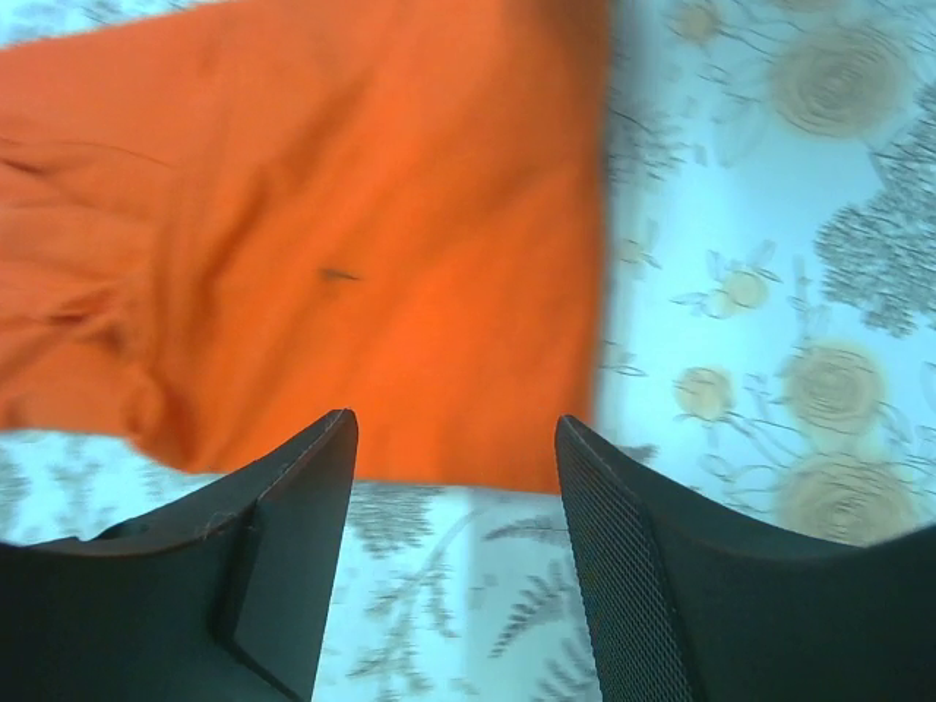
State the lateral offset of the orange cloth located at (284, 211) with respect to the gripper tips. Measure in inches. Just the number. Use signs: + is left.
Answer:
+2.8
How far forward of the tool tip is the orange cloth located at (284, 211), along the tool axis in inches? Just the number.
Answer:
4.6
